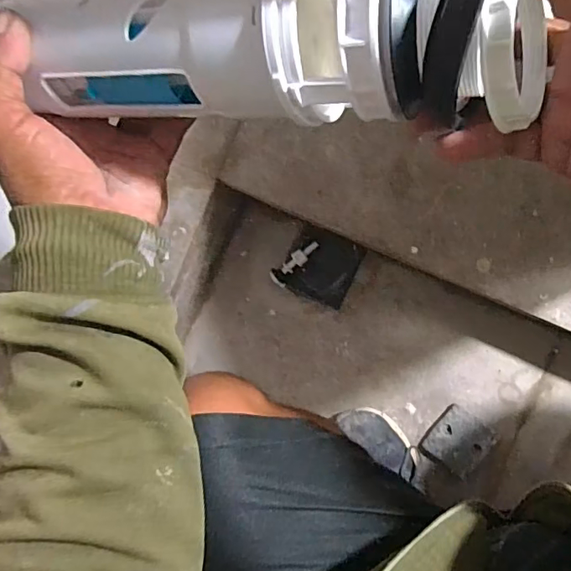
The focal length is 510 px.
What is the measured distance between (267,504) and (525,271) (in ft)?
1.318

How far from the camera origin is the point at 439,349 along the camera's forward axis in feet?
2.263

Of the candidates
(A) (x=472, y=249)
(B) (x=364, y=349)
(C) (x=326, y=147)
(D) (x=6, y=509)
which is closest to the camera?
(D) (x=6, y=509)

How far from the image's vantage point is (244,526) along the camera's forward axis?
349mm

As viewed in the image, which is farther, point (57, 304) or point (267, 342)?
point (267, 342)

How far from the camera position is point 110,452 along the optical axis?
0.294 m

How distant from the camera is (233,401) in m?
0.381

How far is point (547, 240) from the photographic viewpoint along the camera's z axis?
1.827 feet

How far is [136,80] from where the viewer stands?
0.309 m

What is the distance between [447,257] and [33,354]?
0.455 m

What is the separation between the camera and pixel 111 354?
0.998 feet

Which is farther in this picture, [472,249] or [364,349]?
[364,349]

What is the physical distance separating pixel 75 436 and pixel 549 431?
22.84 inches

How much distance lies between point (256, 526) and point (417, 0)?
32.8 centimetres

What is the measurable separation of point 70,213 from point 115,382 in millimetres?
96

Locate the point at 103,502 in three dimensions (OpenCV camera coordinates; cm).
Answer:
(-9.2, 11.6, 28.7)

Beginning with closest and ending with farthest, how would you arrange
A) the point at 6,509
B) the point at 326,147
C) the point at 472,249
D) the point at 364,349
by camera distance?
the point at 6,509
the point at 472,249
the point at 326,147
the point at 364,349

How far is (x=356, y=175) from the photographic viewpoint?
64.2 centimetres

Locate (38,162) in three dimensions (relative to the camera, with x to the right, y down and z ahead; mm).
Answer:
(-126, -65, 303)

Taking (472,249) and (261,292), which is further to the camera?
(261,292)

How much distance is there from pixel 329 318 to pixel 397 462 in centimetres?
22.3

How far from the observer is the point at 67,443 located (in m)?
0.290

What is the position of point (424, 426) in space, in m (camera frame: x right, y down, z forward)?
(0.199, 0.200, 0.684)
